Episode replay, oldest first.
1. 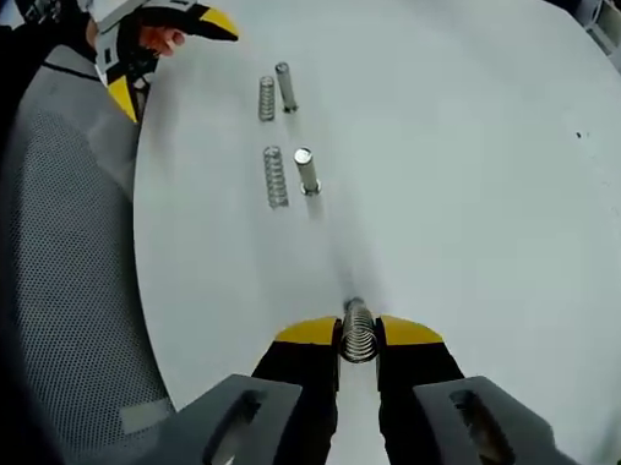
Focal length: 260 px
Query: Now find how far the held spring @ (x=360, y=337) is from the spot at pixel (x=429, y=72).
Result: Approximately 28.8 cm
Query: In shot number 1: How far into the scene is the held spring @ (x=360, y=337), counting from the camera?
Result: Approximately 10.7 cm
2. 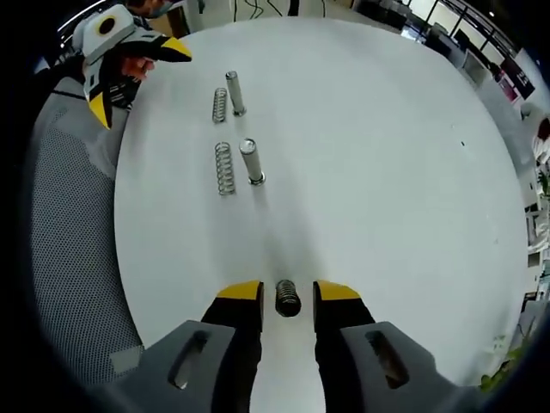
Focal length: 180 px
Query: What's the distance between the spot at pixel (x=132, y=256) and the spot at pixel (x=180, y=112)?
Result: Approximately 19.3 cm
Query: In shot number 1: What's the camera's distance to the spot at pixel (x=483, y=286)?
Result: Approximately 18.3 cm
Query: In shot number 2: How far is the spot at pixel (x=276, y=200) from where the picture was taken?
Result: Approximately 16.9 cm
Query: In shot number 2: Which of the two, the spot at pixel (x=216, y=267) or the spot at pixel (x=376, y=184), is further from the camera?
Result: The spot at pixel (x=376, y=184)
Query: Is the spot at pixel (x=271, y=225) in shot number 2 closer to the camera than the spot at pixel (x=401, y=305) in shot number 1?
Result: Yes
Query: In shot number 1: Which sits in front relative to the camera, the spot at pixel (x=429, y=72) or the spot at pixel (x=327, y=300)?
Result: The spot at pixel (x=327, y=300)
